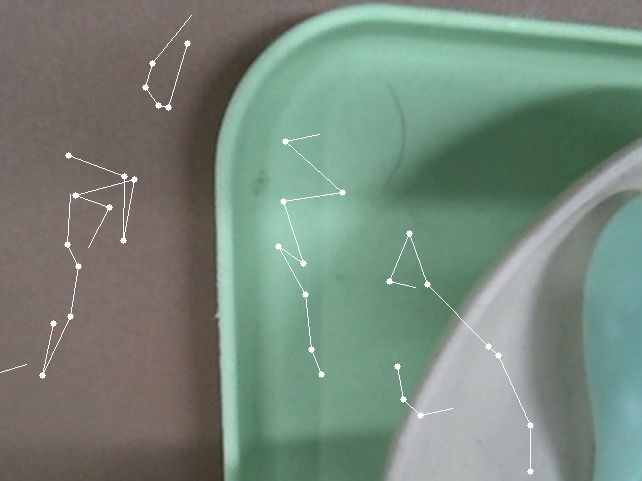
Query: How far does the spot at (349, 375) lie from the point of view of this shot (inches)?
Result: 6.7 in
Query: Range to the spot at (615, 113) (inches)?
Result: 6.7 in
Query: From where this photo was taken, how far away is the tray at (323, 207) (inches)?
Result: 6.3 in
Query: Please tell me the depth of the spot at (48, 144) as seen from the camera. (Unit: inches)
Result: 6.0 in
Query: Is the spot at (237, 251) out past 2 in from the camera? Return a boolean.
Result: True
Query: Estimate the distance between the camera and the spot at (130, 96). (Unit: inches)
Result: 6.0 in
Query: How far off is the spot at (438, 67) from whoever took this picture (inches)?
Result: 6.2 in
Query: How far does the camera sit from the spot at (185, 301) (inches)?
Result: 6.4 in
